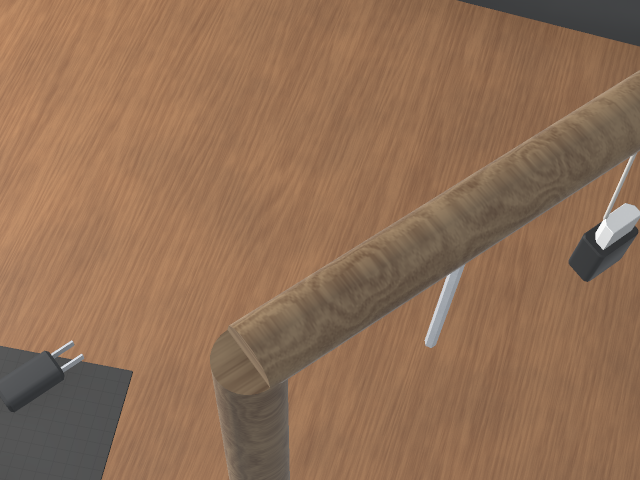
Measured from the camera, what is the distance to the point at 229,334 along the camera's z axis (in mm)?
367

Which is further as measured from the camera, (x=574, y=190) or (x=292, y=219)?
(x=292, y=219)

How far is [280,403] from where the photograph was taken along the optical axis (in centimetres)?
37.7

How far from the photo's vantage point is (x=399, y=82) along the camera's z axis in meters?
0.953

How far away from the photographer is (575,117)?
0.397m

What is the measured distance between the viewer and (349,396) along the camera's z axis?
0.822 meters

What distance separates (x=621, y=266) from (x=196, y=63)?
0.371 metres

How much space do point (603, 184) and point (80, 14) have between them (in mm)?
447

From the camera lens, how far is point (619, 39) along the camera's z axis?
0.975 m

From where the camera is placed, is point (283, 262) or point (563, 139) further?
point (283, 262)

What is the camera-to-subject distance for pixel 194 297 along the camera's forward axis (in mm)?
857

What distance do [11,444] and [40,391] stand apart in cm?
4.0

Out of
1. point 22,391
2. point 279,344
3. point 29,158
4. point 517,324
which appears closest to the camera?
point 279,344

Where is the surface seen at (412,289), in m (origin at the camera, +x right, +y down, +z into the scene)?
(0.029, 0.016, 0.372)

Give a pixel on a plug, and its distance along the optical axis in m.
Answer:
[605,243], 0.493 m

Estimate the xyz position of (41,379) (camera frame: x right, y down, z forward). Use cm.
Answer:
(-18.9, 9.5, 80.3)

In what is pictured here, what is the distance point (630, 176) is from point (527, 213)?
556 mm

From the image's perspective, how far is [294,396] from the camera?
0.821m
